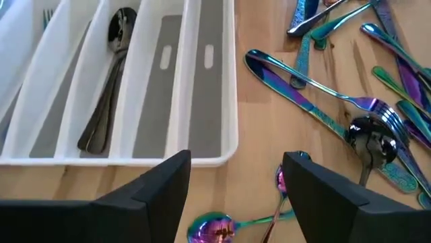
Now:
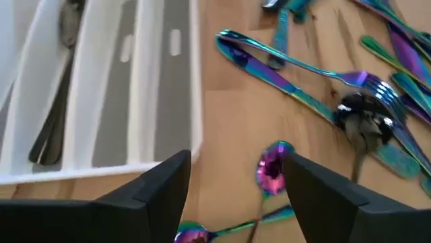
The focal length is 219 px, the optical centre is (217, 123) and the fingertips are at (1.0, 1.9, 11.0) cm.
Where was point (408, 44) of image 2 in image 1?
[413, 77]
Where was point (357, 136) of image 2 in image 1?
[365, 152]
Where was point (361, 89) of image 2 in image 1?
[370, 113]
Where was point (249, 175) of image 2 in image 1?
[269, 177]
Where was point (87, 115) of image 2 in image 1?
[130, 113]
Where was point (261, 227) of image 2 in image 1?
[278, 223]
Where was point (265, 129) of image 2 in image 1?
[287, 140]
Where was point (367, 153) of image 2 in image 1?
[373, 168]
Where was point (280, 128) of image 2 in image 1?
[299, 140]
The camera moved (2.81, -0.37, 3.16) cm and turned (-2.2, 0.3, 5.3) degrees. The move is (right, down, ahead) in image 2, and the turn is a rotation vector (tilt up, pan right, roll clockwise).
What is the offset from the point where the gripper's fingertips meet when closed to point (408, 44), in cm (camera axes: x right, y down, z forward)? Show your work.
Match in image 1: (413, 77)
Lens distortion: small
With the camera's turn undone = (413, 77) rotated by (2.2, -0.3, -5.3) degrees = (407, 50)
Parallax in y = 50 - 44 = 6 px, too small to triangulate
Estimated depth ≈ 22.2 cm
Right of the camera ≈ 19.6 cm
Down from the camera ≈ -8.1 cm
Offset = (right, down, depth) - fingertips = (19.6, -8.1, 22.2) - (1.0, 1.9, 11.0) = (18.6, -10.0, 11.2) cm
Between the fingers? no
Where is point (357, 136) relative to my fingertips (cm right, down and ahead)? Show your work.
Match in image 1: (365, 152)
Lens distortion: small
With the camera's turn undone = (365, 152) rotated by (2.2, -0.3, -5.3) degrees = (365, 130)
Parallax in x = 365 - 357 = 8 px, too small to triangulate
Estimated depth ≈ 17.8 cm
Right of the camera ≈ 11.6 cm
Down from the camera ≈ 1.0 cm
Offset = (right, down, depth) - fingertips = (11.6, 1.0, 17.8) - (1.0, 1.9, 11.0) = (10.6, -0.9, 6.8) cm
Between the fingers? no
